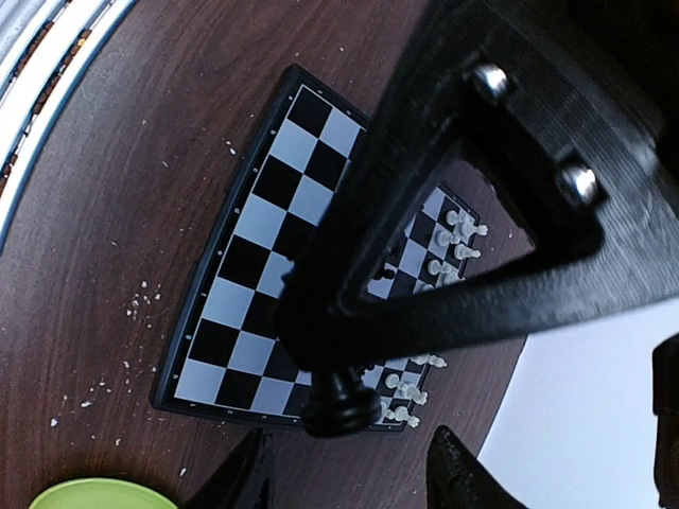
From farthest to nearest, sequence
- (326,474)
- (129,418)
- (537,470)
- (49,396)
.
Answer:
1. (537,470)
2. (326,474)
3. (129,418)
4. (49,396)

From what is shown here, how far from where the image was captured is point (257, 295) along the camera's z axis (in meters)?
0.26

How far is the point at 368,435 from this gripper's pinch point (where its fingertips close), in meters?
0.32

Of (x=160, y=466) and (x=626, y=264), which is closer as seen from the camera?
(x=626, y=264)

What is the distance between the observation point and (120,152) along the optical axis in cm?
20.3

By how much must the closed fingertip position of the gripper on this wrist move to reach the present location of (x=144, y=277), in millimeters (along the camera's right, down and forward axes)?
(-140, -37, 131)

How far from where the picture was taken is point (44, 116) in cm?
16.6

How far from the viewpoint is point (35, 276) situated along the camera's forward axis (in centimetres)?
17.6

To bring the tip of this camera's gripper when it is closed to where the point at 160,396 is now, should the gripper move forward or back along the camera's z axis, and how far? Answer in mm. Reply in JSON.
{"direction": "forward", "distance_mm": 128}

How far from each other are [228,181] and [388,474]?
1.310 ft

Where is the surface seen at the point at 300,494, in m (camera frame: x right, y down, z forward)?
(-0.047, 0.260, 0.324)

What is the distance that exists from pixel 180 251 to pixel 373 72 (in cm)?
23.8

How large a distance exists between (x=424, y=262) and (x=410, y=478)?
12.50 inches

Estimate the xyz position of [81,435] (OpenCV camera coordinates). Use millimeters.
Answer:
(-199, 138, 196)

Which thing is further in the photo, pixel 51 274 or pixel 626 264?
pixel 51 274

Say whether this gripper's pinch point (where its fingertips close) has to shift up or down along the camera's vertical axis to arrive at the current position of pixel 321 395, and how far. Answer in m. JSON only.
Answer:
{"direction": "up", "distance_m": 0.023}

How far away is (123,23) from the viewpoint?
0.18 metres

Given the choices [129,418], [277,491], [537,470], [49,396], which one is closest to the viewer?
[49,396]

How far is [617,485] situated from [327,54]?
71.7cm

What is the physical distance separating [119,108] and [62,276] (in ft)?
0.39

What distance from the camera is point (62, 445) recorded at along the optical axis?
7.34 inches

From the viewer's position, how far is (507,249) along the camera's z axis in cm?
49.6

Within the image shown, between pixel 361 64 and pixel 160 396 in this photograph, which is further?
pixel 361 64

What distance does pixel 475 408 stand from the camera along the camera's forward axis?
1.666ft

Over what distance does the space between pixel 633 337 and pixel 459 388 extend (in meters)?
0.33

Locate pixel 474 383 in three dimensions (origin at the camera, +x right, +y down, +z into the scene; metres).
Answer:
(0.194, 0.196, 0.491)

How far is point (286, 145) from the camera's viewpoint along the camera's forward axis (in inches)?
10.15
